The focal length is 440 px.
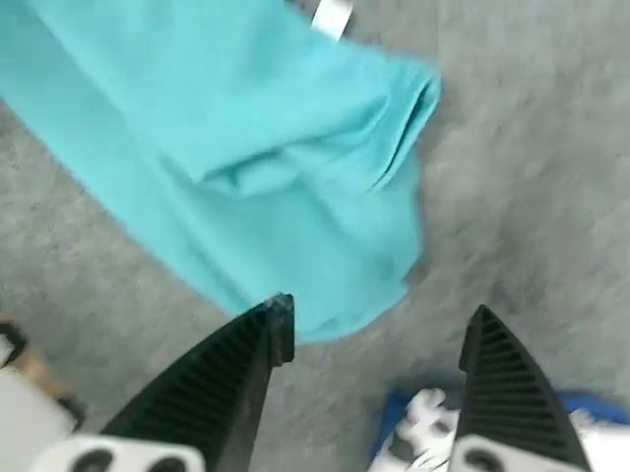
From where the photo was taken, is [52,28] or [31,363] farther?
[31,363]

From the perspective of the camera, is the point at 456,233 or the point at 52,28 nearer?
the point at 52,28

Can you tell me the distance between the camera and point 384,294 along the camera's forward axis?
0.246m

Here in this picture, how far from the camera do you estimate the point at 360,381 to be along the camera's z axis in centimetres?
26.9

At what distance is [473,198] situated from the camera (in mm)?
234

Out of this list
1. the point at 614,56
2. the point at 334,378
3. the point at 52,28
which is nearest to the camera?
the point at 52,28

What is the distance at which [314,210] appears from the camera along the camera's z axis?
8.92 inches

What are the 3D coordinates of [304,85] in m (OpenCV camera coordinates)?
(-0.009, -0.069, 0.202)

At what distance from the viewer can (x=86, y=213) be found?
0.216 meters

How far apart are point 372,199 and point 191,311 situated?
4.49 inches

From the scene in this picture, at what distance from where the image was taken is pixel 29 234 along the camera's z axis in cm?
21.6

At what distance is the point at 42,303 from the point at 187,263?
7.7 cm

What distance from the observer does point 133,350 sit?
0.243m

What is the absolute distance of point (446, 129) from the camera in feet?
0.720

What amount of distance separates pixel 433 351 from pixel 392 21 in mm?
182

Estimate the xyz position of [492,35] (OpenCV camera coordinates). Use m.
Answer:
(0.078, -0.093, 0.206)

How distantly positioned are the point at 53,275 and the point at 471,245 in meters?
0.218

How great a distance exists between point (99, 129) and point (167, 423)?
163mm

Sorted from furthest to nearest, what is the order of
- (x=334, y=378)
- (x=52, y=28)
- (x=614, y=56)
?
(x=334, y=378) > (x=614, y=56) > (x=52, y=28)

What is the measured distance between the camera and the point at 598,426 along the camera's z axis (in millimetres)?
277

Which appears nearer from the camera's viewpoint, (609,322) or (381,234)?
(381,234)

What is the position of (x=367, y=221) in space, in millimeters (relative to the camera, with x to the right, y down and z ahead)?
(22, -8, 227)

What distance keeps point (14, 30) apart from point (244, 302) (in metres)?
0.160
